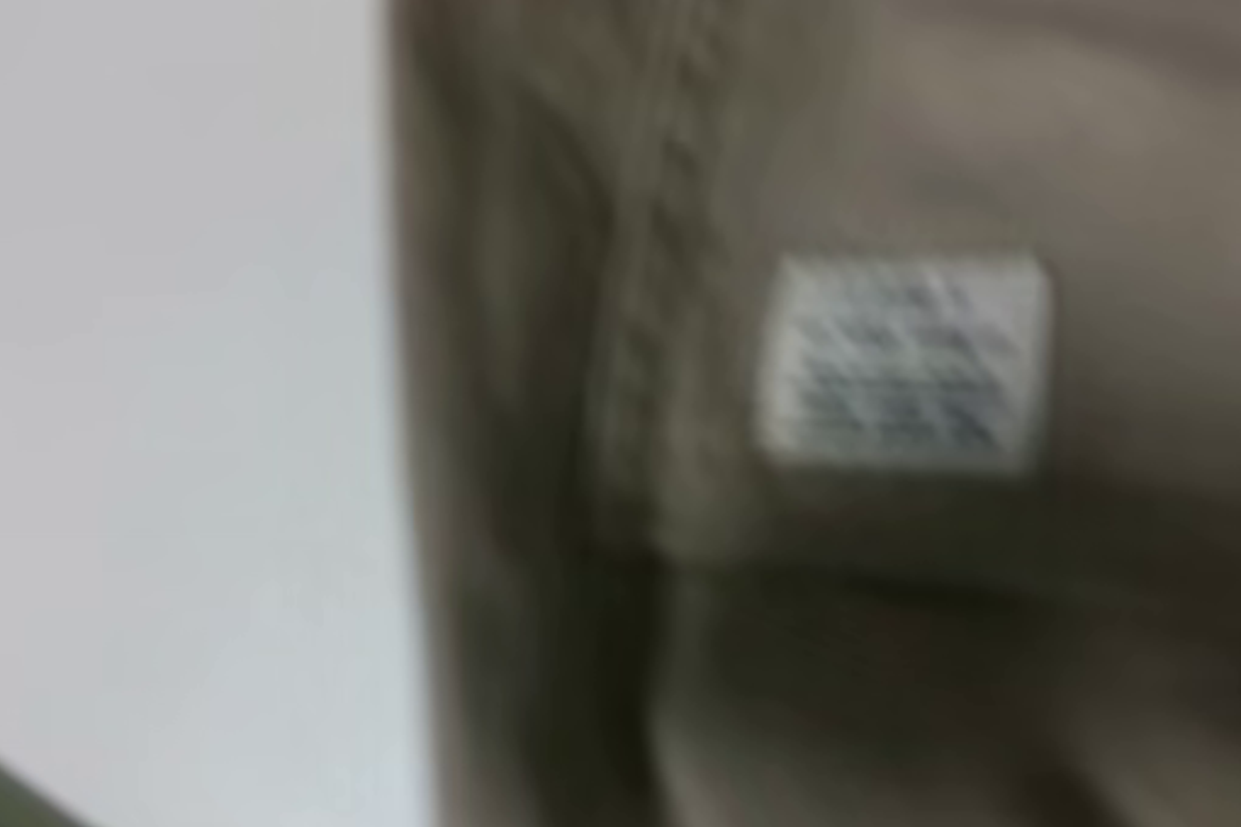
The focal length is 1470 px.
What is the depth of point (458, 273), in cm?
19.1
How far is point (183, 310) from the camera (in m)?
0.234
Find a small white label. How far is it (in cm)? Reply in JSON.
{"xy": [901, 363], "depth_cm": 16.7}
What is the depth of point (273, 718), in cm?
23.3
